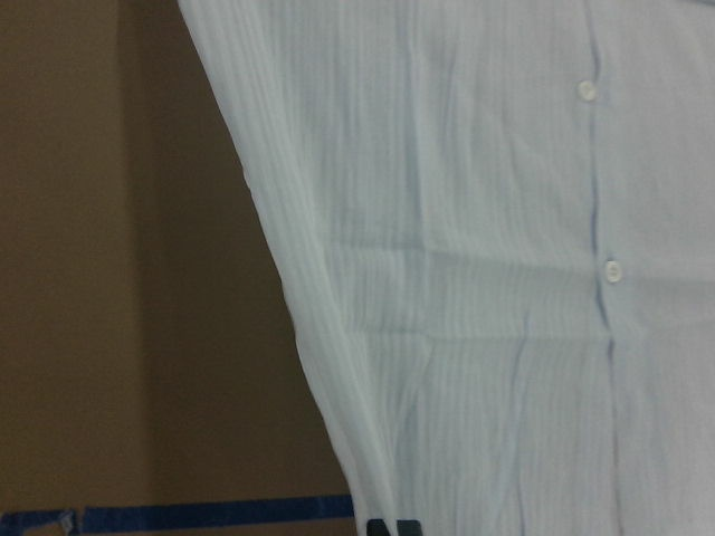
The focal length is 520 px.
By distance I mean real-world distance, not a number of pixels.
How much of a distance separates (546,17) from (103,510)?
1.116 ft

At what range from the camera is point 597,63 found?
12.39 inches

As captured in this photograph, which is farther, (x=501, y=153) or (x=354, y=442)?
(x=501, y=153)

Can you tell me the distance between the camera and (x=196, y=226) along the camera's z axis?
0.754 feet

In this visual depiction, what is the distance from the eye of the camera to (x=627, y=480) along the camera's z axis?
0.280 meters

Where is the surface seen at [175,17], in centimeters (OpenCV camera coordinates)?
(-8.4, -11.7, 23.9)

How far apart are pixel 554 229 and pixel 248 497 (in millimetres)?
207

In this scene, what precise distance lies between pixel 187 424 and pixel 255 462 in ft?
0.109

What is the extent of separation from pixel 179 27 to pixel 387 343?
0.176m

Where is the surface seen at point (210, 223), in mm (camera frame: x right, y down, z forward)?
(-66, -21, 232)

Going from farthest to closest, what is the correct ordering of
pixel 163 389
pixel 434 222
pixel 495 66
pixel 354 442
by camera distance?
pixel 495 66
pixel 434 222
pixel 163 389
pixel 354 442

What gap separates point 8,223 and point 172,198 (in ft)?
0.209

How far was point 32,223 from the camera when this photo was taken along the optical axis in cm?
21.1

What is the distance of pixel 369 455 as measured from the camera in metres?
0.189

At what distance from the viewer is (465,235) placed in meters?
0.269

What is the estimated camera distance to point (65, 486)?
0.660 ft

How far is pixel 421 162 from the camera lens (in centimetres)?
26.8

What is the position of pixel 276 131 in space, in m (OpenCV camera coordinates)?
(-0.037, -0.064, 0.237)

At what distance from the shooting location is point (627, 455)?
28.2cm

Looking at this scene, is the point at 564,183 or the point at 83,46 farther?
the point at 564,183

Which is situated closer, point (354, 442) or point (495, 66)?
point (354, 442)

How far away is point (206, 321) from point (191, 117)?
9.2 centimetres

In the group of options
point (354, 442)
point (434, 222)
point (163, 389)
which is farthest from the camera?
point (434, 222)
